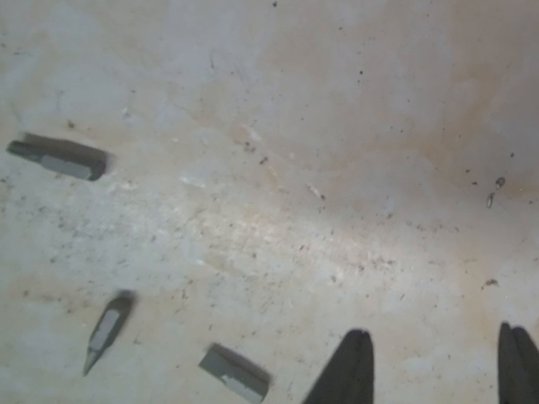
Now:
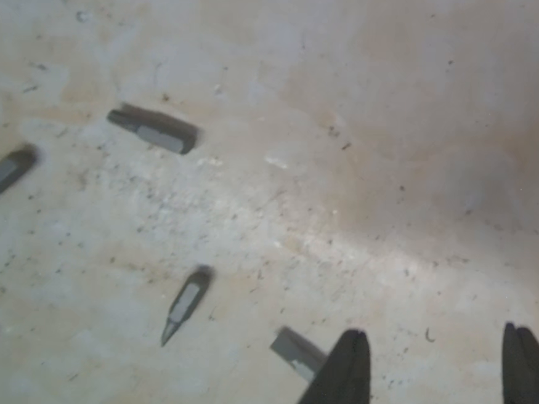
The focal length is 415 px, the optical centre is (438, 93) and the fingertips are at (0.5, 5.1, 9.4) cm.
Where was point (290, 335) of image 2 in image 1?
[220, 351]
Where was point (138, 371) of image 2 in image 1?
[63, 403]
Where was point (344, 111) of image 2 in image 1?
[259, 126]
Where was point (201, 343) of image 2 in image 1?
[127, 369]
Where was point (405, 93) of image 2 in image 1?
[319, 104]
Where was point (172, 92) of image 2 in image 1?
[78, 118]
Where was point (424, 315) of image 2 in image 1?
[354, 319]
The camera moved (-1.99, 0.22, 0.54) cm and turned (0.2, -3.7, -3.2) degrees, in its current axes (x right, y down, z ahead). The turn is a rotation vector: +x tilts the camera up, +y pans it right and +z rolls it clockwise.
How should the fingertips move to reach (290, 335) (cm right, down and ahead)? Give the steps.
Same point in image 1: (220, 351)
Lens distortion: small
With the camera's turn undone = (220, 351) rotated by (-0.2, 3.7, 3.2) degrees = (239, 333)
Parallax in x = 239 - 290 = -51 px
Pixels from centre = 239 - 438 = -199 px
Depth = (focal length * move right - pixels from centre * move ahead) / parallax = (415 * (-1.99) - (-199) * 0.54) / (-51) = (-825.85 - (-107.46)) / (-51) = -718.39 / (-51) = 14.1 cm
Right of the camera ~ -5.0 cm
Down from the camera ~ 7.7 cm
From the fingertips = (right, down, depth) - fingertips = (-5.0, 7.7, 14.1) - (0.5, 5.1, 9.4) = (-5.5, 2.6, 4.7) cm
If I closed now, would that point be between the fingertips? no
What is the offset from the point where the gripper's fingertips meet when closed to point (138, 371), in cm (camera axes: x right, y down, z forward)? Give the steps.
Same point in image 1: (63, 403)
Lens distortion: small
With the camera's turn undone = (63, 403) rotated by (-0.2, 3.7, 3.2) degrees = (93, 369)
Parallax in x = 93 - 138 = -45 px
Pixels from centre = 93 - 438 = -345 px
Depth = (focal length * move right - pixels from centre * move ahead) / parallax = (415 * (-1.99) - (-345) * 0.54) / (-45) = (-825.85 - (-186.3)) / (-45) = -639.55 / (-45) = 14.2 cm
Right of the camera ~ -10.3 cm
Down from the camera ~ 8.9 cm
From the fingertips = (right, down, depth) - fingertips = (-10.3, 8.9, 14.2) - (0.5, 5.1, 9.4) = (-10.8, 3.8, 4.8) cm
If I closed now, would that point be between the fingertips? no
